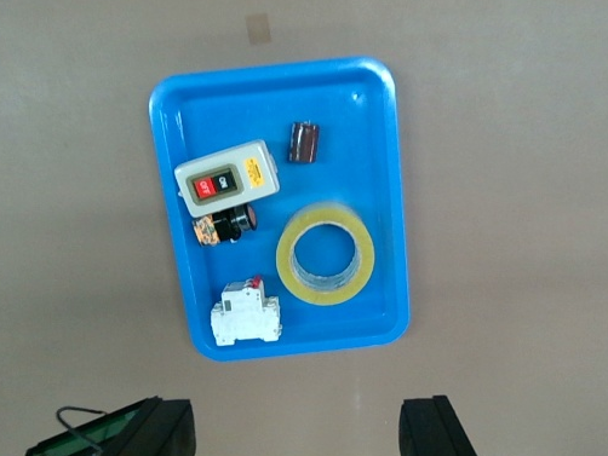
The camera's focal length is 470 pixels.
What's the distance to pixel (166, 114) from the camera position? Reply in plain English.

Along the camera's viewing axis, pixel (166, 114) is 517 mm out.

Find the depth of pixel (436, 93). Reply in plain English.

Pixel (436, 93) has a depth from the camera of 529 mm.

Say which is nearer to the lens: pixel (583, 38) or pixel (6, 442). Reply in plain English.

Of pixel (583, 38) and pixel (6, 442), nearest the camera position is pixel (583, 38).

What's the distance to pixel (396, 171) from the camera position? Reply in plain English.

Pixel (396, 171) sits 519 mm from the camera.

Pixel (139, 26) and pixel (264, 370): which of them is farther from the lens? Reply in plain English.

Given pixel (139, 26) and pixel (264, 370), the farther one from the lens is pixel (264, 370).

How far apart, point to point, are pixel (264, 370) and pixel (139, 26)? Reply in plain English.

A string stretched from pixel (264, 370) to pixel (139, 26) would measure 431 mm.

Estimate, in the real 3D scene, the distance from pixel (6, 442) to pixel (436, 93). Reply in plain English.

The straight-line distance between pixel (6, 442) and pixel (436, 93) is 710 mm.

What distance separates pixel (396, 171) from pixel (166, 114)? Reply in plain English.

As the crow flies, pixel (396, 171) to pixel (166, 114) is 257 mm.

